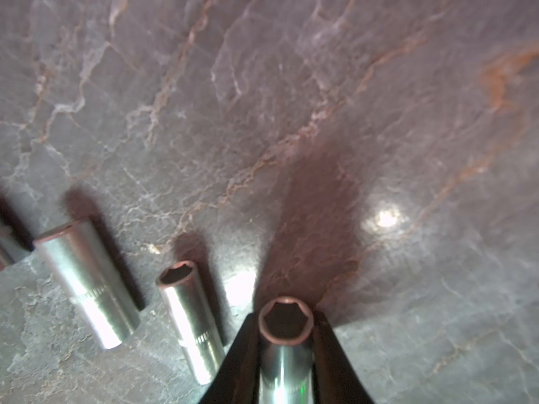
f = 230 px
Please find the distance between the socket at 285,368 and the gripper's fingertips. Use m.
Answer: About 0.019 meters.
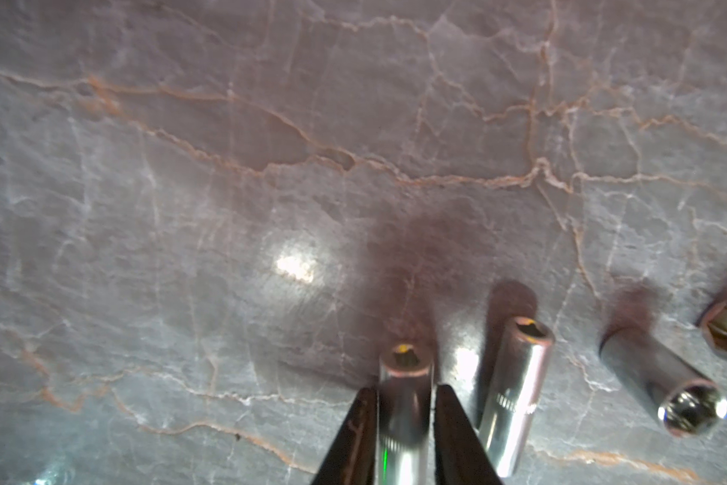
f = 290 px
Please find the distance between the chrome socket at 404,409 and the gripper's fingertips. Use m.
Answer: About 0.009 meters.
